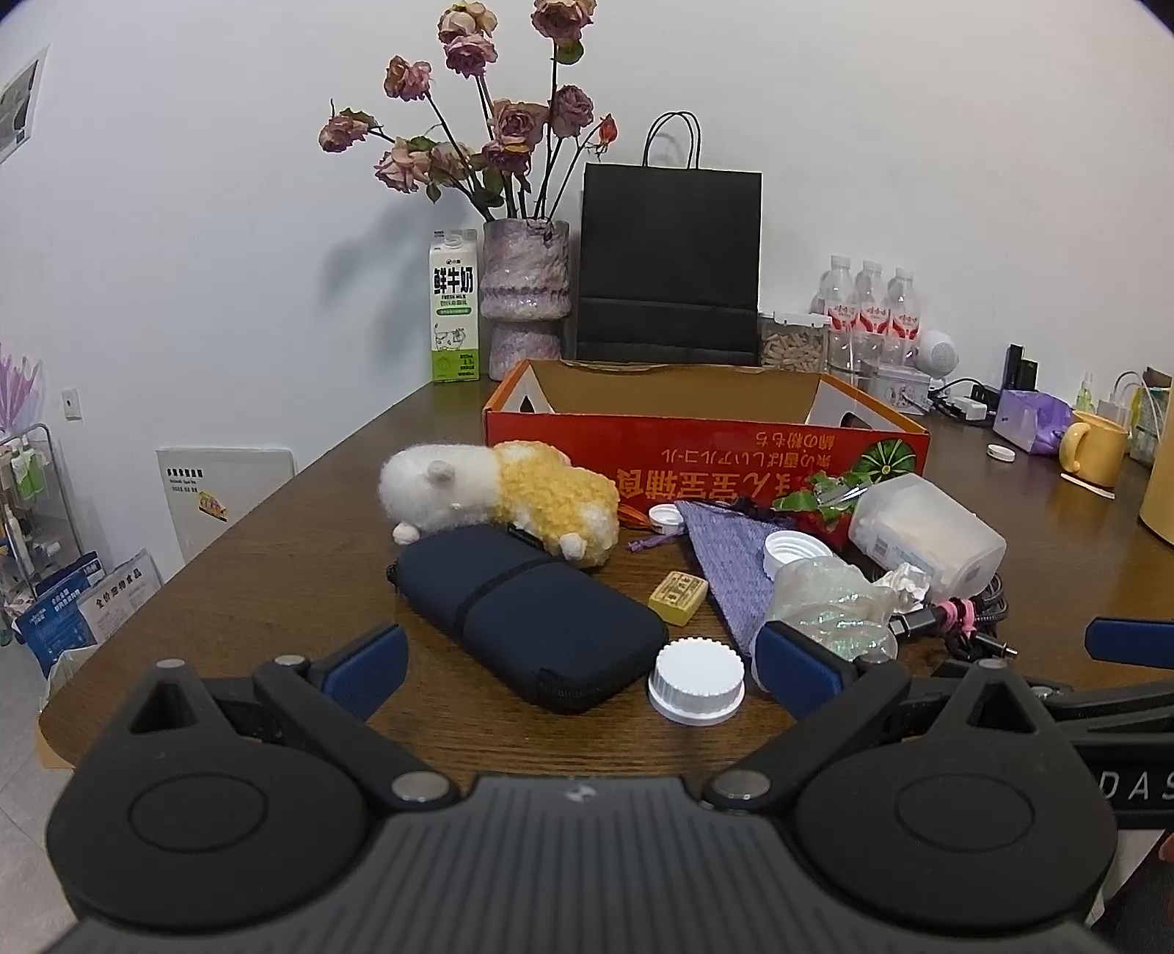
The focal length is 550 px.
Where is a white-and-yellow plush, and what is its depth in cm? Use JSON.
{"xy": [500, 500], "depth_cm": 30.3}
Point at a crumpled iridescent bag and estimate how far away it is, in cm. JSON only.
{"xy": [830, 602], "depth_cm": 19.7}
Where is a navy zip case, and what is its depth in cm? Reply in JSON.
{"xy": [529, 610], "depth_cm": 23.0}
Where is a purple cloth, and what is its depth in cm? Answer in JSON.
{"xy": [727, 566], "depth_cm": 29.7}
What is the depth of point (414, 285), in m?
0.847
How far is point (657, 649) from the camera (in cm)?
22.3
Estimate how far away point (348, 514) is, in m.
0.376
